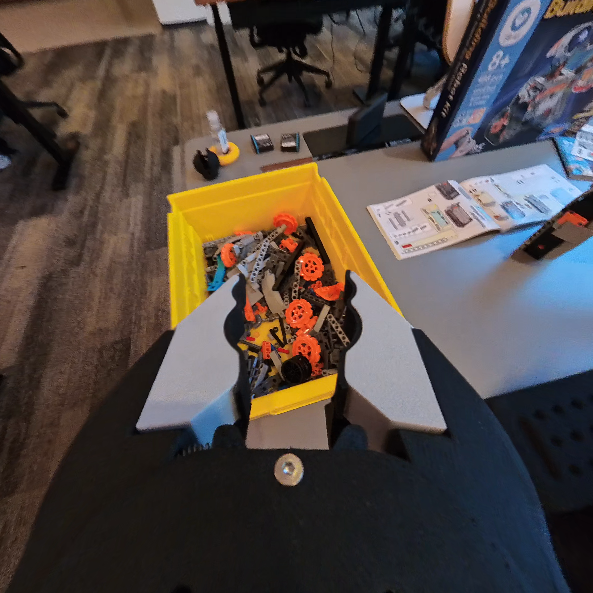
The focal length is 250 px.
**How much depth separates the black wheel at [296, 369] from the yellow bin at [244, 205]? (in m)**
Something like 0.093 meters.

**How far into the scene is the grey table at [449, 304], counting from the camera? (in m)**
Roughly 0.348 meters.

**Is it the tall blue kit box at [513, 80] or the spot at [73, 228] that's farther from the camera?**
That's the spot at [73, 228].

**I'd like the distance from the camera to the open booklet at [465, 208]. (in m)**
0.413 meters from the camera.

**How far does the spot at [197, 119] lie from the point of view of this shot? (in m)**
Approximately 2.053 meters.

